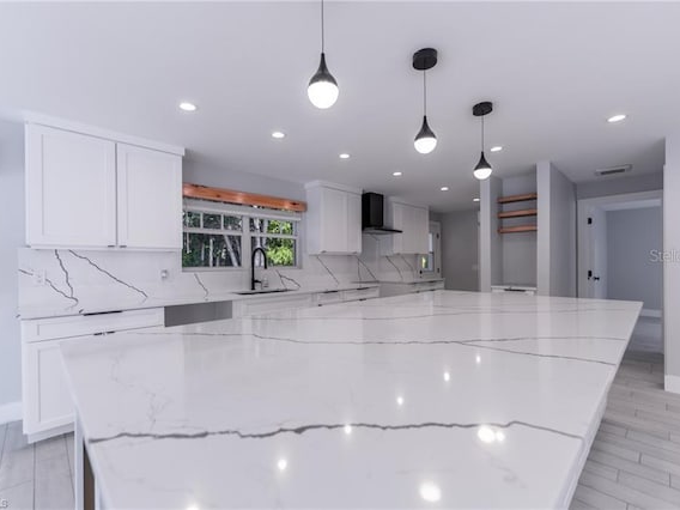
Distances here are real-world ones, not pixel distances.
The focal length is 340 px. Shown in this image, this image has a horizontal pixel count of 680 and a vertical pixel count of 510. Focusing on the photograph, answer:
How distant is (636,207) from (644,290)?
162cm

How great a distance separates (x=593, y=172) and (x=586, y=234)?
88cm

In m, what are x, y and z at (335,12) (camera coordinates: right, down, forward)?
(-0.02, -1.06, 1.49)

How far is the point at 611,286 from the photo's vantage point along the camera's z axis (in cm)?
706

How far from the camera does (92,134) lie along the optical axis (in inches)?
105

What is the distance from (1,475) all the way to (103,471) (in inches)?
93.4

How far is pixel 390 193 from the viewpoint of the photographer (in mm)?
5416

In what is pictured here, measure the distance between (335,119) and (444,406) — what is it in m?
2.37

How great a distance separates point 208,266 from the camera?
378 centimetres

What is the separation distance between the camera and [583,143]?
10.4 feet

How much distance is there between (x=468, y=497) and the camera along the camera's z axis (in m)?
0.41

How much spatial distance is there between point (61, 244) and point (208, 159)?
1534 mm

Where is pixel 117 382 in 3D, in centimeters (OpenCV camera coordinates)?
(-53, 31, 81)

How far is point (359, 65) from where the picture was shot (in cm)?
188

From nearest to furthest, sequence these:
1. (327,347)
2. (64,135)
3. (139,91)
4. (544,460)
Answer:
(544,460) < (327,347) < (139,91) < (64,135)

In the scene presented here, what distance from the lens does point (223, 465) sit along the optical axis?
1.55 feet

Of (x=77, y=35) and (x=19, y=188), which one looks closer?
(x=77, y=35)

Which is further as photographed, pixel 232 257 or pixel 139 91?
pixel 232 257

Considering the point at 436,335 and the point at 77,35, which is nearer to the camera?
the point at 436,335

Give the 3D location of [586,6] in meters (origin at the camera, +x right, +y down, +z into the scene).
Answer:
(1.06, -1.07, 1.48)

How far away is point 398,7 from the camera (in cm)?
147

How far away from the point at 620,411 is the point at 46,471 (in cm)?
396

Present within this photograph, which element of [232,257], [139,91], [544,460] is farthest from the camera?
[232,257]
